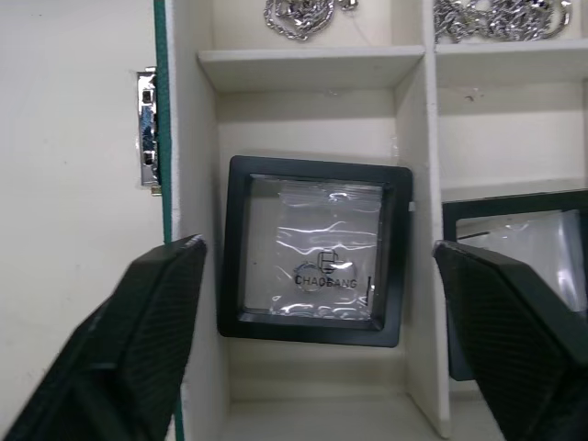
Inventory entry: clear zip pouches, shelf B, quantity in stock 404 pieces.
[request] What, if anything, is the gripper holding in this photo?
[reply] The gripper isn't holding anything.
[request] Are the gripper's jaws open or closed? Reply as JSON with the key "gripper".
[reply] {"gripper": "open"}
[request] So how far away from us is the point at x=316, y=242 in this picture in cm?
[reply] Approximately 14.4 centimetres.
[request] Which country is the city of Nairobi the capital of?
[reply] Kenya
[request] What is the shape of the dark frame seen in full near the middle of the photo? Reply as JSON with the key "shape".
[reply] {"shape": "square"}
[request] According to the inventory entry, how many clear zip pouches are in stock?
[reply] There are 404 pieces in stock.
